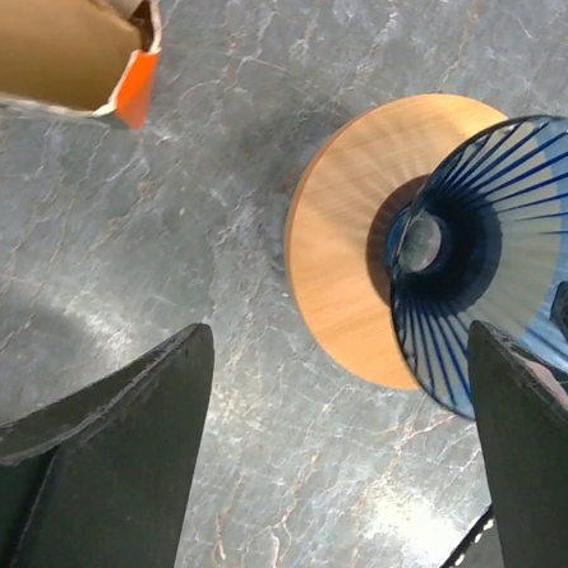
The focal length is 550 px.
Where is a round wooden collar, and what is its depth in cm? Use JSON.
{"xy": [370, 166], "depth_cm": 20.6}
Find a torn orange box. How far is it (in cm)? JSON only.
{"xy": [123, 111], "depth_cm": 16.2}
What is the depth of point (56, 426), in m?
0.079
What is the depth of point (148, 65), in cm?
15.9
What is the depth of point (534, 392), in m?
0.093
